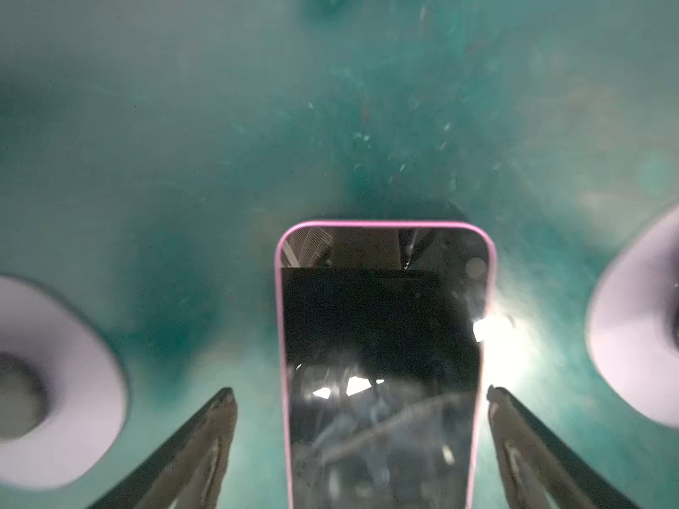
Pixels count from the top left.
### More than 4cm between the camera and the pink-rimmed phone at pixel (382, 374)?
Yes.

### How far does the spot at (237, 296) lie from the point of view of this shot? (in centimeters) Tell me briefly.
From the lens, the spot at (237, 296) is about 11.1cm away.

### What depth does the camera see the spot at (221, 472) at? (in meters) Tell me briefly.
In this image, the depth of the spot at (221, 472) is roughly 0.090m.

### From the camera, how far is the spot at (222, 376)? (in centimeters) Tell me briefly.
The spot at (222, 376) appears at a camera distance of 11.8cm.

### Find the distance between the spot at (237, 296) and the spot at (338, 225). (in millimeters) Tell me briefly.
The segment joining the spot at (237, 296) and the spot at (338, 225) has a length of 47mm.

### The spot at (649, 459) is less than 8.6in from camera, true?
Yes.

